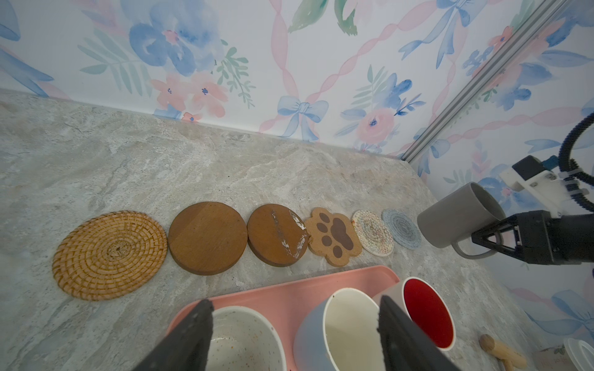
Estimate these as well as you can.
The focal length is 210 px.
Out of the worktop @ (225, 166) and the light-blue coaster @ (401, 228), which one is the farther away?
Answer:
The light-blue coaster is further.
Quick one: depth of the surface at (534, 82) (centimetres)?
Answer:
Somewhere near 54.3 cm.
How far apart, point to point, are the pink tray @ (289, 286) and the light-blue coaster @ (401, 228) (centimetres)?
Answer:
About 32.6 cm apart.
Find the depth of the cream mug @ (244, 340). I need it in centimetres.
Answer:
22.0 cm, roughly.
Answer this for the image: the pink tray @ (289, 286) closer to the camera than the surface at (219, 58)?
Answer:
yes
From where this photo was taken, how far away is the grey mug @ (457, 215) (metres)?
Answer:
Estimated at 0.378 m.
